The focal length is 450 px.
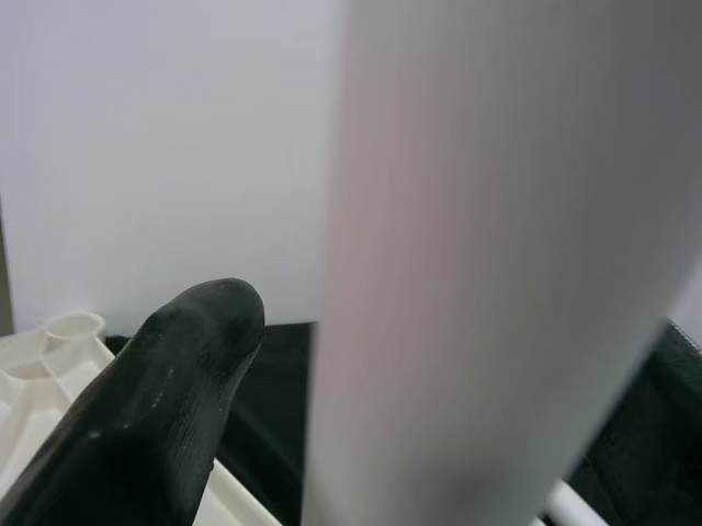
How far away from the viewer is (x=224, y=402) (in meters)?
0.077

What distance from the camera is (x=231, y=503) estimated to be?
32.6cm

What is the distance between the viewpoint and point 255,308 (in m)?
0.093

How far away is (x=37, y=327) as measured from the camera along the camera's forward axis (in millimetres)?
462

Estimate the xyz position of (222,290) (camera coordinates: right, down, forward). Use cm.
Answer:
(-2.6, 0.5, 8.7)

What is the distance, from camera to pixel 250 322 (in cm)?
8.9

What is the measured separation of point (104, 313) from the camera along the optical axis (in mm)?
505

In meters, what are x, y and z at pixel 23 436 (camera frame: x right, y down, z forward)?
(-0.268, 0.141, 0.359)

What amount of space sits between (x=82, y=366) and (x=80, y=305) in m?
0.086

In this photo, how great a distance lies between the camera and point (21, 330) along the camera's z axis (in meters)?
0.467

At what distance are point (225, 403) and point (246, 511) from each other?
0.294 meters

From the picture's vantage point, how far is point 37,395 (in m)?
0.394

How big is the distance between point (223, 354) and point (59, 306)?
1.642 ft

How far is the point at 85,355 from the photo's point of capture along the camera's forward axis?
44.2 centimetres

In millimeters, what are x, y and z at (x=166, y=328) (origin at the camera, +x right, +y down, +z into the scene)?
(-29, 10, 69)
